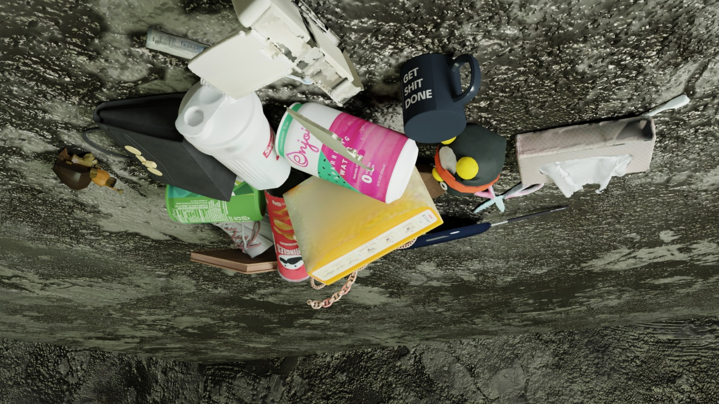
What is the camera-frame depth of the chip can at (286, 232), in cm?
89.7
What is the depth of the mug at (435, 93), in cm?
59.1
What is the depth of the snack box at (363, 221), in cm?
73.6
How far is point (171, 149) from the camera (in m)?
0.68
